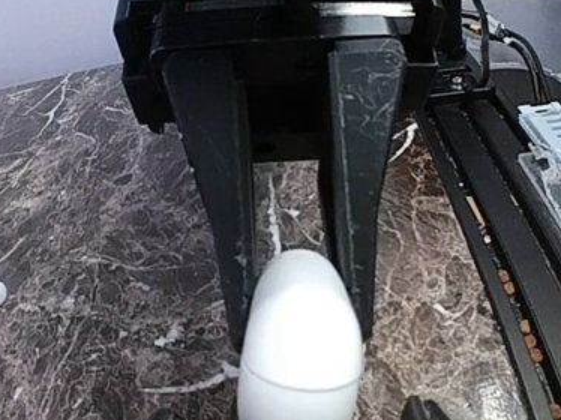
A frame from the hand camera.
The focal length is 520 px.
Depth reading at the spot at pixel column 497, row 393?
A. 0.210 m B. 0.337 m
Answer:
A
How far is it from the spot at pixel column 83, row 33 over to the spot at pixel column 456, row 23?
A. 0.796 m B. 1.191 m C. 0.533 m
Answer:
C
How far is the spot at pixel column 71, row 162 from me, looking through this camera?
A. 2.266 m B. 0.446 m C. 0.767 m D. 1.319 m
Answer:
B
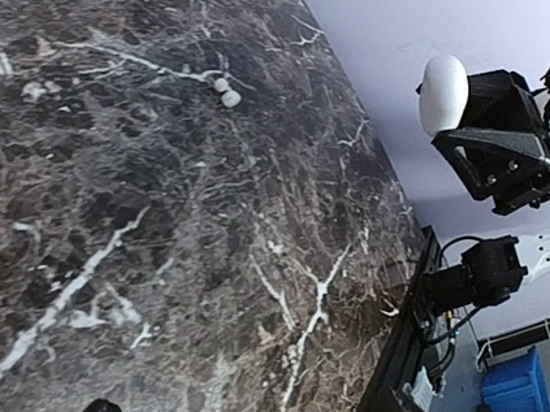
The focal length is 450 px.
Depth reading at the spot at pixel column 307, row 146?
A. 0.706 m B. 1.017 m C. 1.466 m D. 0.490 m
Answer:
D
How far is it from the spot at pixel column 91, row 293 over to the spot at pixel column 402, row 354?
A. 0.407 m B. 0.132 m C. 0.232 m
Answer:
A
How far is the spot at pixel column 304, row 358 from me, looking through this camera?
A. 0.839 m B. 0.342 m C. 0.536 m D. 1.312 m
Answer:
B
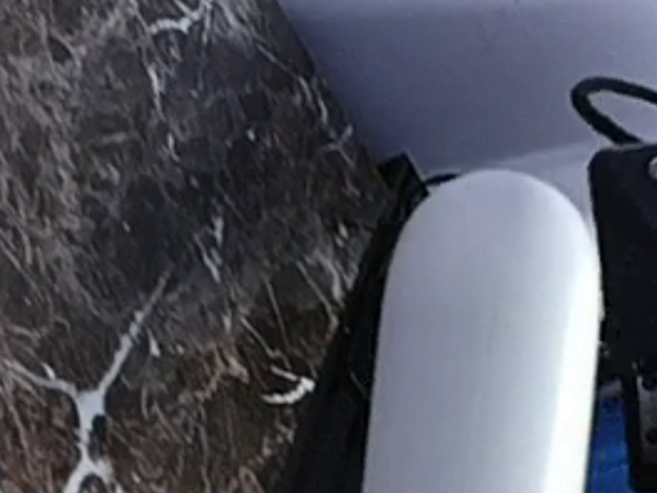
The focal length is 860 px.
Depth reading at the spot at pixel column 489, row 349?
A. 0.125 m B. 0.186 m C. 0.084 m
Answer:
C
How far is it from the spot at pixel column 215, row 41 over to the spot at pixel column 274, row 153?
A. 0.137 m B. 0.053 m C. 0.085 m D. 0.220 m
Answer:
C
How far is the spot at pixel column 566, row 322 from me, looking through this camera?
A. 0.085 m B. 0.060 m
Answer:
A
